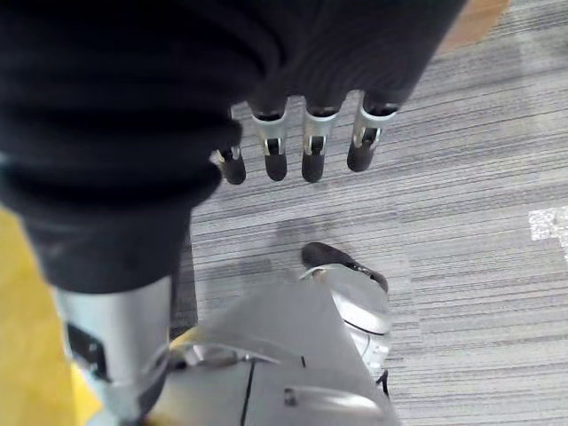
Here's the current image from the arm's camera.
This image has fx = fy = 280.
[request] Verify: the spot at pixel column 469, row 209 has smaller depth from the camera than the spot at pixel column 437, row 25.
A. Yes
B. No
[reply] B
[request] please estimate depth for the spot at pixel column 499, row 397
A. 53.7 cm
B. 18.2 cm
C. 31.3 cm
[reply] A
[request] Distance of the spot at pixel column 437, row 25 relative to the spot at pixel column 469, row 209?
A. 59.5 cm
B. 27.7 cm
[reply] A
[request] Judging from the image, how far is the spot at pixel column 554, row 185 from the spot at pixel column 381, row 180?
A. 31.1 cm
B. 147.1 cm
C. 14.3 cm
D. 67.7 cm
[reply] A
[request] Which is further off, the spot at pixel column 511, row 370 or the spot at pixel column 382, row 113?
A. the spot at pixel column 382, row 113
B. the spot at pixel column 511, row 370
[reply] B
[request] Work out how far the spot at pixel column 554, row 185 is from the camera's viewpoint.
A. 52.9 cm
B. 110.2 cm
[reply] A
